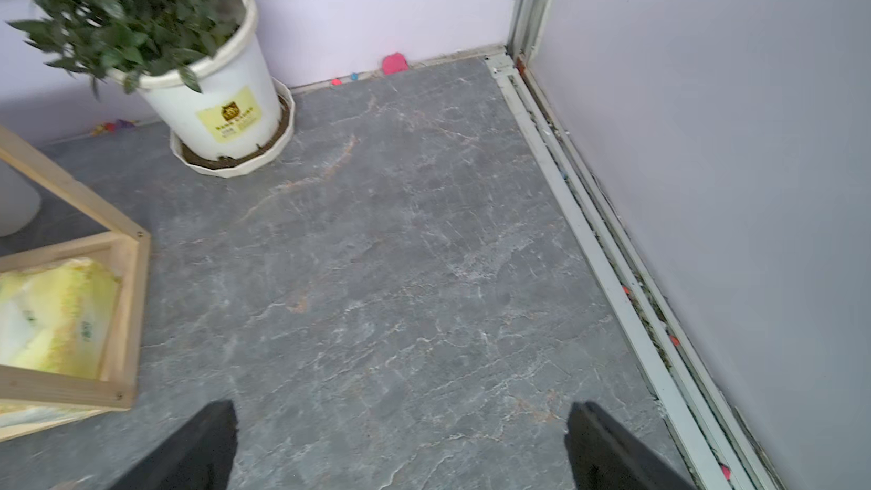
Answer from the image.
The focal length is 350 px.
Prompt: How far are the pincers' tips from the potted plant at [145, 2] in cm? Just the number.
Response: 38.7

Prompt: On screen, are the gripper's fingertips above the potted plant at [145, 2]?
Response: no

